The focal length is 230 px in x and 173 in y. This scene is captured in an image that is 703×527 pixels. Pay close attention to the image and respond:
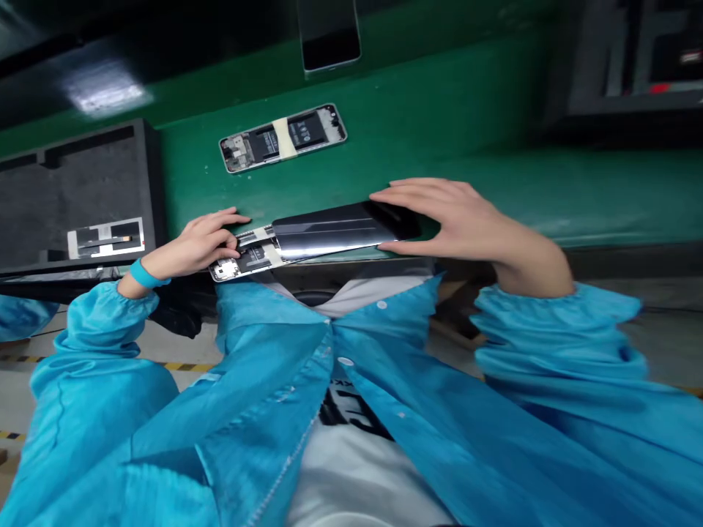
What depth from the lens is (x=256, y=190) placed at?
1.013 feet

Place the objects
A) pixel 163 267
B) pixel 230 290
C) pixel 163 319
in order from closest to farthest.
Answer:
pixel 163 267 < pixel 163 319 < pixel 230 290

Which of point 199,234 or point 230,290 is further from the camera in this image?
point 230,290

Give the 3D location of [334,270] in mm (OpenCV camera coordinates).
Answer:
(-66, 37, 1041)

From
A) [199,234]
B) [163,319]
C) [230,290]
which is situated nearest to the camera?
[199,234]

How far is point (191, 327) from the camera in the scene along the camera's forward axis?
0.459 meters

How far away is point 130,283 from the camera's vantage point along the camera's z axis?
7.85 inches

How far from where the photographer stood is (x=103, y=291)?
185 millimetres

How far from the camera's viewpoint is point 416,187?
315 mm

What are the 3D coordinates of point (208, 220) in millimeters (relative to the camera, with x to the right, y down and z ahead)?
(-170, -74, 253)

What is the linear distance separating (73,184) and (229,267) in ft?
1.169

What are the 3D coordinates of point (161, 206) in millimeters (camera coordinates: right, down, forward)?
(-272, -121, 269)

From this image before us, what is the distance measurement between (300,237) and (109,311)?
1.203 metres

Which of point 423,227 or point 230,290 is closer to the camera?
point 423,227

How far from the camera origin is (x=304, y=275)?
3.332 feet

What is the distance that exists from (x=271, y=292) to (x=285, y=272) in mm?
508

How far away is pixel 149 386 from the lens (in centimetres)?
19.0

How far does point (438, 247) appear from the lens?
1.018 feet

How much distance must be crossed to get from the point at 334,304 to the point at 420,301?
160 mm

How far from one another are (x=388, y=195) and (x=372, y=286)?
0.328 metres

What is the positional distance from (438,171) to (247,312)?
0.448 meters

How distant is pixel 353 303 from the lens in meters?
0.541
